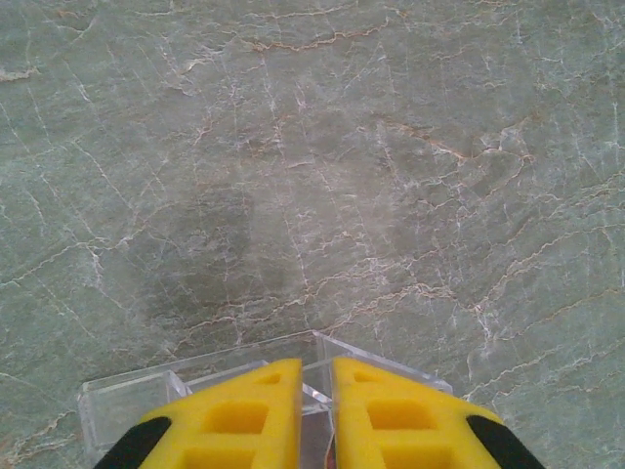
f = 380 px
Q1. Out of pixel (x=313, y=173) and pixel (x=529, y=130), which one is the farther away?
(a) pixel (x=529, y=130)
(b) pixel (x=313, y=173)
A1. a

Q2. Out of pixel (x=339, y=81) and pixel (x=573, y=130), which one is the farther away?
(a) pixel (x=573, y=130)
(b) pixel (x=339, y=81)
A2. a

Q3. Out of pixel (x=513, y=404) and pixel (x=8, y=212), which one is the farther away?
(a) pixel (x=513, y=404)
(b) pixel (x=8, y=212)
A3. a

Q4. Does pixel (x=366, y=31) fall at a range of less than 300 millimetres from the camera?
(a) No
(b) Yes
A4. b

